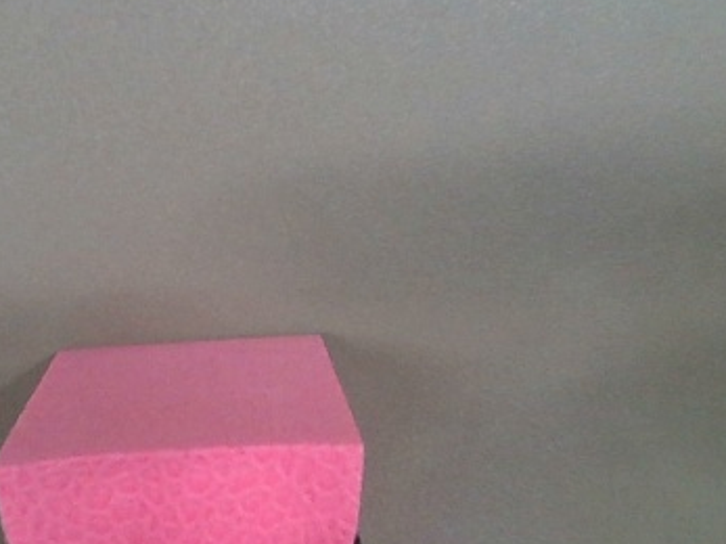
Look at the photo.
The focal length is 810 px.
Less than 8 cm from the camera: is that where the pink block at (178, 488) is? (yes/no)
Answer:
no
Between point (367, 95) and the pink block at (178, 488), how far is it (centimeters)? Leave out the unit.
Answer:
9.3
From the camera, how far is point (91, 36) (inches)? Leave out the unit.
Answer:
6.3
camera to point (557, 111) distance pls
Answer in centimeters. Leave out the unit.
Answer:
18.6
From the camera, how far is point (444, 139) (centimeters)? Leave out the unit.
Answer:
18.1
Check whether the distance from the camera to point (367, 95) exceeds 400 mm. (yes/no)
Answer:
no
